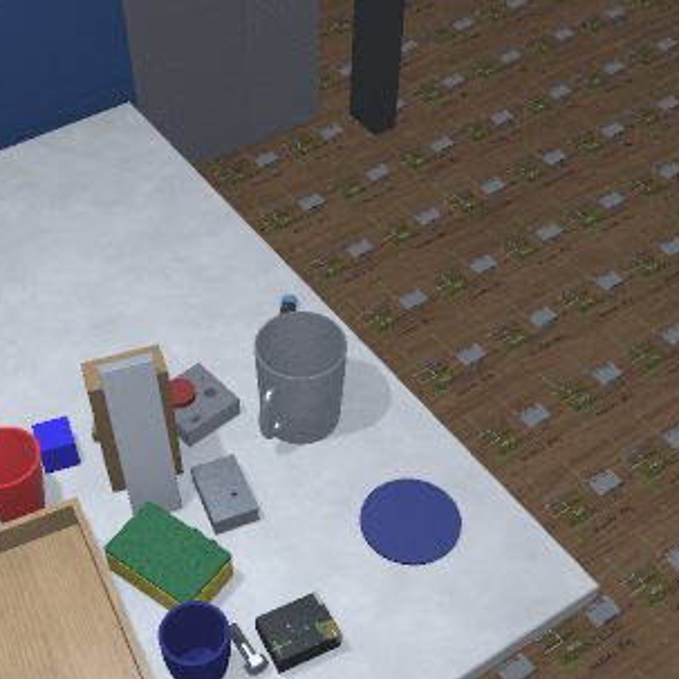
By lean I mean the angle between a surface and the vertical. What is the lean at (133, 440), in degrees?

12°

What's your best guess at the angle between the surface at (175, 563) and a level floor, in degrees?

0°

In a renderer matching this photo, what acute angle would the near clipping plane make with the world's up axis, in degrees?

47°

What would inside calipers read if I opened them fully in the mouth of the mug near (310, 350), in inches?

3 inches

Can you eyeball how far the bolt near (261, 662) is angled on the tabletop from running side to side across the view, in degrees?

56°

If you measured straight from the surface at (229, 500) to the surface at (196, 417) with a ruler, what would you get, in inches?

4 inches

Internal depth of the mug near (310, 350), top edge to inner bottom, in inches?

4 inches

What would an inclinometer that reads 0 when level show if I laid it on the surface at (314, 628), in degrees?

1°

